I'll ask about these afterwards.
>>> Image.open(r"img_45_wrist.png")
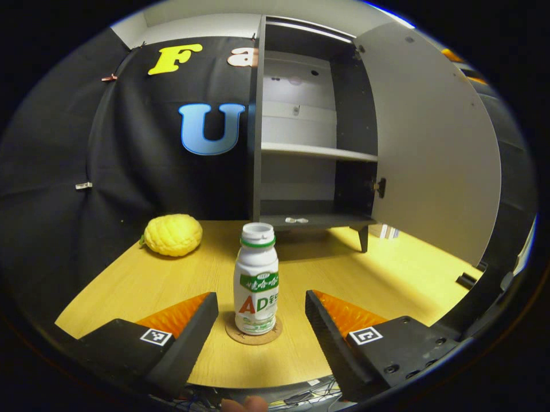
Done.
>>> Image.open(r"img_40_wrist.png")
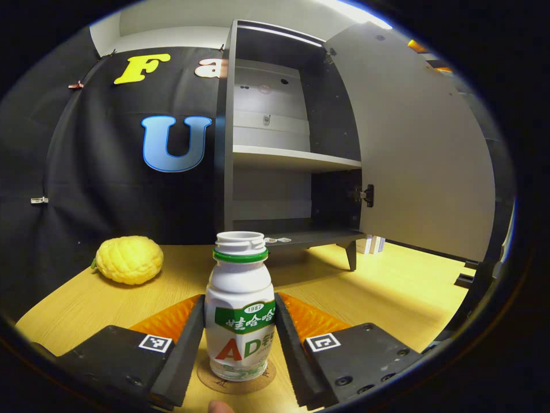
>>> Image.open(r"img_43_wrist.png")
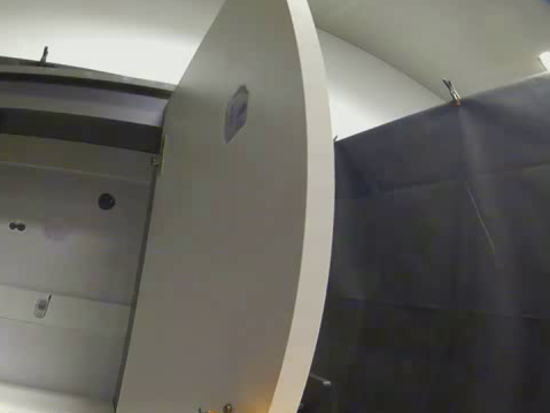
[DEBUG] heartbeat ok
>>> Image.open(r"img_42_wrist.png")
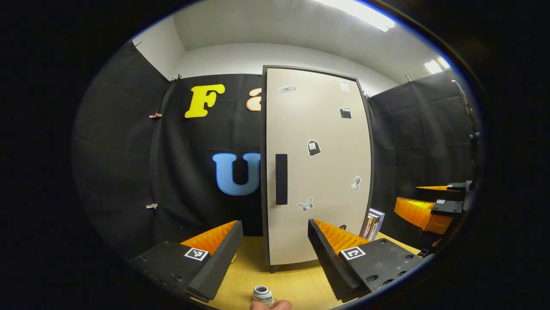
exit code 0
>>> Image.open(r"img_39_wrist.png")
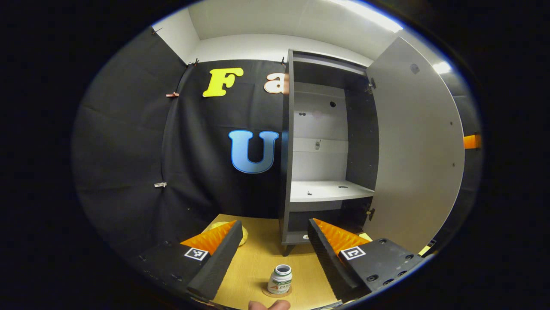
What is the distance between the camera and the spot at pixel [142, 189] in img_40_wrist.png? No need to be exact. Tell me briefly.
The camera is 21 inches from the spot at pixel [142, 189] in img_40_wrist.png.
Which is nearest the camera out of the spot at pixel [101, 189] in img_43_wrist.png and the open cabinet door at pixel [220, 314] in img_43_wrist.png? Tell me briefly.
The closer one is the open cabinet door at pixel [220, 314] in img_43_wrist.png.
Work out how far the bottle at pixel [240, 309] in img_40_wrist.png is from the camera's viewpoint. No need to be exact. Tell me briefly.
It's about 4 inches away.
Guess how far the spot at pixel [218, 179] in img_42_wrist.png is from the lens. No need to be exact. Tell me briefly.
I'd estimate 26 inches.
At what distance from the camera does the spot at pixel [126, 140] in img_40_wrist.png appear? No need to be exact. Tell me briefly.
It's 18 inches away.
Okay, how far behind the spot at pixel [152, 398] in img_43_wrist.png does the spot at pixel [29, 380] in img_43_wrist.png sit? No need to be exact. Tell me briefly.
The gap is 15 inches.
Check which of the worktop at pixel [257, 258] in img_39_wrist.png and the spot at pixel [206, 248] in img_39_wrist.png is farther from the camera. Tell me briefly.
The worktop at pixel [257, 258] in img_39_wrist.png is further.
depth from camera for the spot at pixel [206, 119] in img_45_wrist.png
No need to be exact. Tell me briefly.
It's roughly 24 inches from the lens.
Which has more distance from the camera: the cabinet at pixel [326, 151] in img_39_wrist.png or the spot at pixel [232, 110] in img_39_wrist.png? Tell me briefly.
The spot at pixel [232, 110] in img_39_wrist.png.
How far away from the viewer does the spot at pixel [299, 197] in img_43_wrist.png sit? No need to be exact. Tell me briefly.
I'd say 7 inches.
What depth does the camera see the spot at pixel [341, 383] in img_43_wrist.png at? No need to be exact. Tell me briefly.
45 inches, roughly.
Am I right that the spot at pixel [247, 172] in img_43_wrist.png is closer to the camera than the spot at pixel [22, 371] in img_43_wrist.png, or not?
Yep.
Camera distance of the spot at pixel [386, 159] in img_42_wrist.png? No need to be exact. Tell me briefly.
About 28 inches from the camera.
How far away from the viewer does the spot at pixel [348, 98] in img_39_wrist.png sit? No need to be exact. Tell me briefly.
Maybe 24 inches.
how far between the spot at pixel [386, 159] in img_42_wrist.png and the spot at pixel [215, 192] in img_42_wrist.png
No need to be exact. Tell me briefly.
That's roughly 43 inches.
